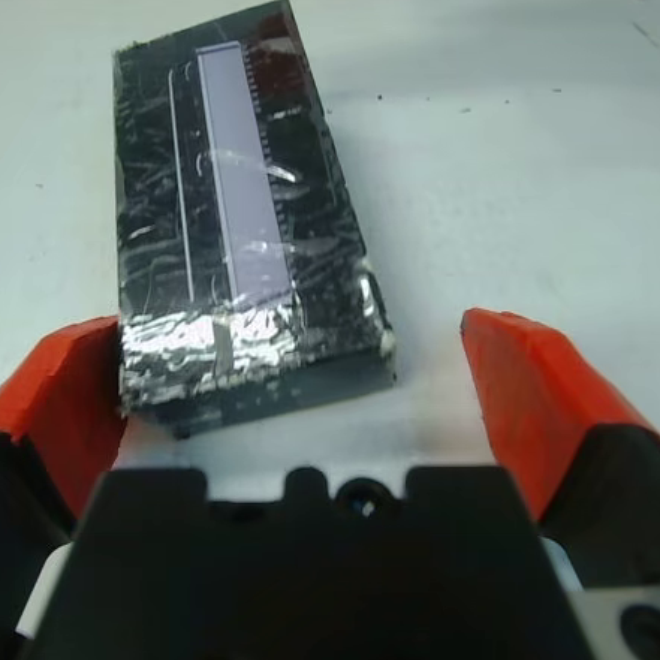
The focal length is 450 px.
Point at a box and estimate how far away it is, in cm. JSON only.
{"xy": [255, 318], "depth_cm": 9.7}
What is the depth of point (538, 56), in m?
0.172
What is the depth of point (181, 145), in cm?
12.3
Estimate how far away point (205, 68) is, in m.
0.136
